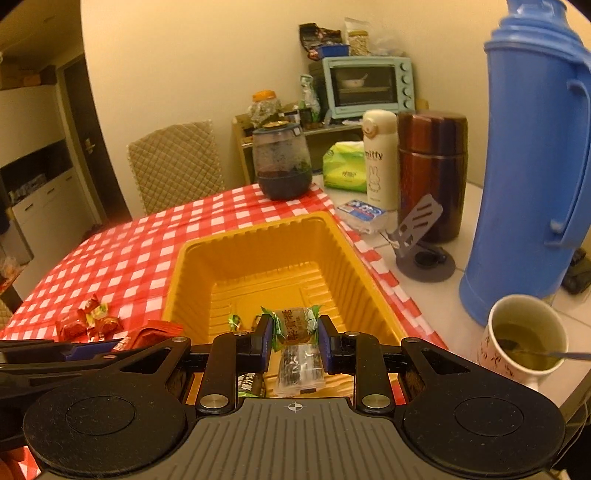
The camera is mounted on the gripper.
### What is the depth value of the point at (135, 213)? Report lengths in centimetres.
142.3 cm

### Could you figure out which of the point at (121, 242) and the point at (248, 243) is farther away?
the point at (121, 242)

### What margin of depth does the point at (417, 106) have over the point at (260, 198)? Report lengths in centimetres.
49.1 cm

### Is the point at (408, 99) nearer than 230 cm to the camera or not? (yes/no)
yes

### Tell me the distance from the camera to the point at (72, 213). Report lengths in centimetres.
222.2 cm

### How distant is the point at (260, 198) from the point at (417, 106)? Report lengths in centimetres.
103.5 cm

